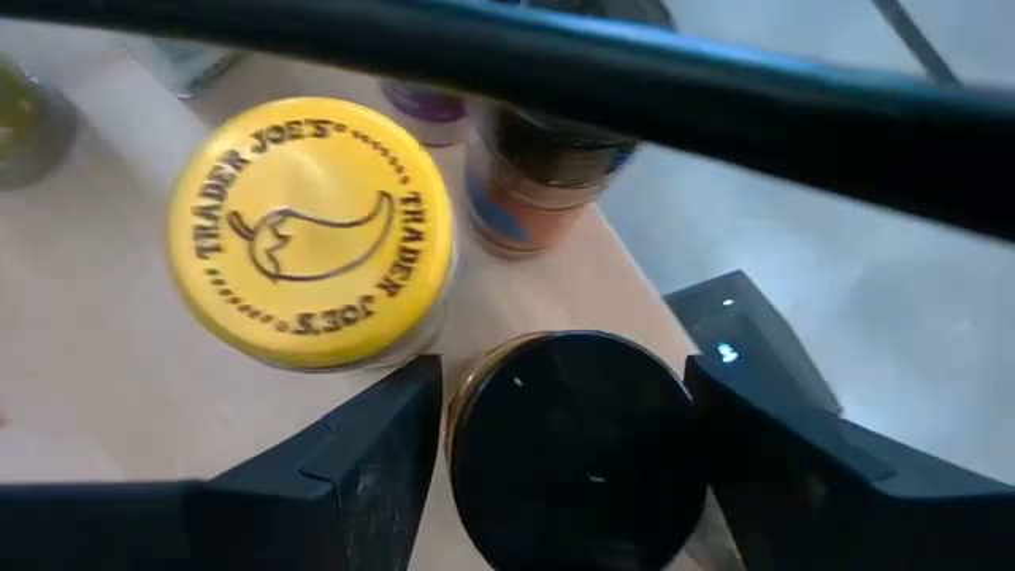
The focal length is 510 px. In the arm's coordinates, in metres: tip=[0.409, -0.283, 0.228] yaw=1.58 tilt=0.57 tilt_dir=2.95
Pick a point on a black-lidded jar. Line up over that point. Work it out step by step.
Black-lidded jar: at (574, 448)
Where the gripper would land: (565, 375)
Error right in the image ~ -0.003 m
Error up in the image ~ -0.012 m
Image right, in the arm's axes = (cos(yaw), sin(yaw)) = (cos(1.58), sin(1.58)) = (-0.009, 1.000)
Image up, in the arm's axes = (-sin(yaw), cos(yaw)) = (-1.000, -0.009)
Move = error right * image right + error up * image up = -0.003 * (-0.009, 1.000) + (-0.012) * (-1.000, -0.009) = (0.012, -0.003) m
Target = tip + move = (0.409, -0.283) + (0.012, -0.003) = (0.421, -0.286) m
Length of the move = sqrt(0.012**2 + (-0.003)**2) = 0.012 m
Lined up to begin with (within 0.02 m)? 0.012 < 0.02, so yes
